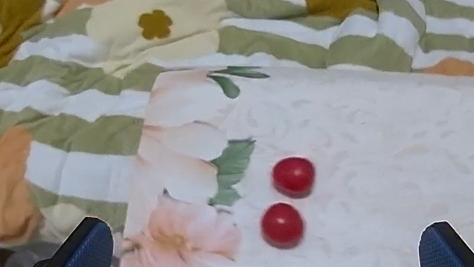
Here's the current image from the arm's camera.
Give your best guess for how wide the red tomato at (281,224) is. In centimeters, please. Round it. 3 centimeters
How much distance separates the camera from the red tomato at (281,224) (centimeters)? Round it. 26 centimeters
